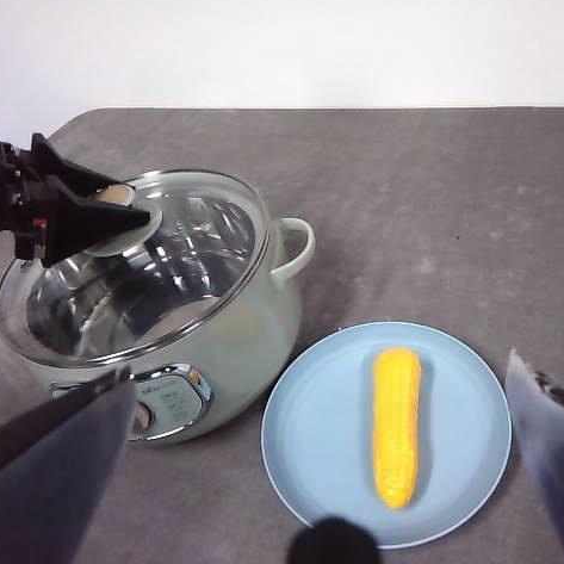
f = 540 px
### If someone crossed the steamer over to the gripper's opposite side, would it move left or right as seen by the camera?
Right

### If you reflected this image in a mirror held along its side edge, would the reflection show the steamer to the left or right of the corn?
Right

